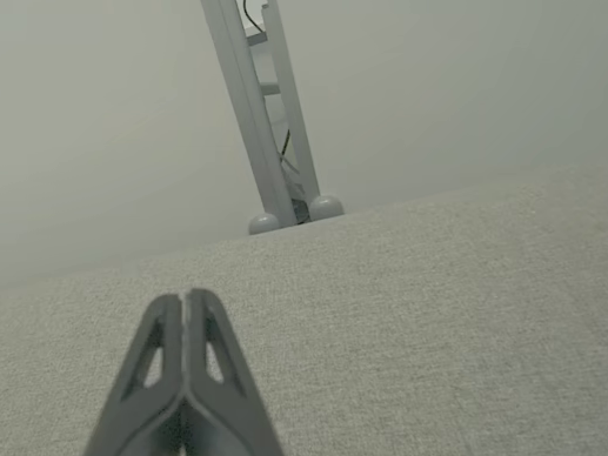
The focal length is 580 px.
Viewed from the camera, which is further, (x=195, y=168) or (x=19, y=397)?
(x=195, y=168)

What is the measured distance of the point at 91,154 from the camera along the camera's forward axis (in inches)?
25.74

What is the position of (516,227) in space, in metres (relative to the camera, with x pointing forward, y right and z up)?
(0.315, 0.102, 0.000)

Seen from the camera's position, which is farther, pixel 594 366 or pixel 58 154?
pixel 58 154

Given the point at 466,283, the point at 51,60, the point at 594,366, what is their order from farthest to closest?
the point at 51,60, the point at 466,283, the point at 594,366

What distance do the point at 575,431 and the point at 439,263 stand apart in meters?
0.118

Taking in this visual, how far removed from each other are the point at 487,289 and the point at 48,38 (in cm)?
54.0

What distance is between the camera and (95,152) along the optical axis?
65.3 centimetres

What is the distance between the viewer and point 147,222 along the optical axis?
0.689 metres

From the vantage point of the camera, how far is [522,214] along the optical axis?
0.325 meters

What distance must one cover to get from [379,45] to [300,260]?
1.193ft

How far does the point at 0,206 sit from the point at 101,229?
0.433ft

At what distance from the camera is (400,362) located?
0.806 ft

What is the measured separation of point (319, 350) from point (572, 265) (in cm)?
11.1

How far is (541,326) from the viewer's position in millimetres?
242

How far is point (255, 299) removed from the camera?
0.325 metres

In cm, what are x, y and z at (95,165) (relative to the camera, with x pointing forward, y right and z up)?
(65.8, -24.5, 7.6)

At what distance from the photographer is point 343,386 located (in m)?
0.241

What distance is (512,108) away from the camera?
0.669 metres

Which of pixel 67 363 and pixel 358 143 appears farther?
pixel 358 143

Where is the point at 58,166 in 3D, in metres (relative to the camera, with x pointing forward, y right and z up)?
(0.654, -0.292, 0.076)

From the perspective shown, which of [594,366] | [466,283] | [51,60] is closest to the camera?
[594,366]

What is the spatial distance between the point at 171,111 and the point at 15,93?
181mm
